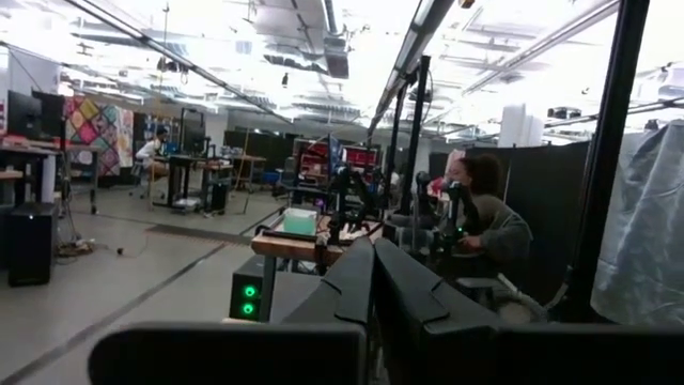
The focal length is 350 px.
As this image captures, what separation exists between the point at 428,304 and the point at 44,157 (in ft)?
15.43

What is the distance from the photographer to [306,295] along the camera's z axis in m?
1.67

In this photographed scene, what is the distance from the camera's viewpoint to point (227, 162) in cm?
570.2

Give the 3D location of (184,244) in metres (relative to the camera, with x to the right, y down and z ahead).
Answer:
(-1.927, 0.592, 4.159)

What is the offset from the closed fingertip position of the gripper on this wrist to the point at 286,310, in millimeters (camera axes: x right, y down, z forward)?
(-289, 544, 1578)

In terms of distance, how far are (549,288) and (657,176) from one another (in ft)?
4.27

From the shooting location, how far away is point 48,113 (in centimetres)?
358.5

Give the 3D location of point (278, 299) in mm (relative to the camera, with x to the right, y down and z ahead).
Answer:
(-323, 514, 1698)

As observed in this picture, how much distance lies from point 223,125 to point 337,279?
6.18 meters

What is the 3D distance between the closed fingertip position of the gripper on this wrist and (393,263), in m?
0.03

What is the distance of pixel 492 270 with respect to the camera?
6.458 ft

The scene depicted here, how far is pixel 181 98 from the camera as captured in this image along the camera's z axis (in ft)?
18.51

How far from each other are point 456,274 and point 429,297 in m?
2.00

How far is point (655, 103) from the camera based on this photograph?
347.5cm

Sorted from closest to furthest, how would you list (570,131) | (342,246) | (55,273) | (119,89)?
(342,246)
(55,273)
(570,131)
(119,89)

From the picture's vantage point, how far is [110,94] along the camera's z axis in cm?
551.6

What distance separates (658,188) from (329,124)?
4.28 metres

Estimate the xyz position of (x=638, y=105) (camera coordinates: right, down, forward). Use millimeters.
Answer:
(3096, -945, 3598)

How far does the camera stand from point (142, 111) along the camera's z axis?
558.7 cm

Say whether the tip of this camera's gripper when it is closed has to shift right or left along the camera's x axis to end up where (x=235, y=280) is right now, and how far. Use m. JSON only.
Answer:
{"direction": "left", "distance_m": 0.706}

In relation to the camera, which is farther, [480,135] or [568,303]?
[480,135]

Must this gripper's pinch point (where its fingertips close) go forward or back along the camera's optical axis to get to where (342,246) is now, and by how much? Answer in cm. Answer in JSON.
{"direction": "forward", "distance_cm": 170.4}

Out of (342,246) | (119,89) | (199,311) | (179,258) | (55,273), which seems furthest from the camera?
(119,89)

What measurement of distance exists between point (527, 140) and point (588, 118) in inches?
31.67

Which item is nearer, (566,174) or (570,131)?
(566,174)

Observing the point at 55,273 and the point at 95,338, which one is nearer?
the point at 95,338

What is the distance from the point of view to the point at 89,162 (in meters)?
5.21
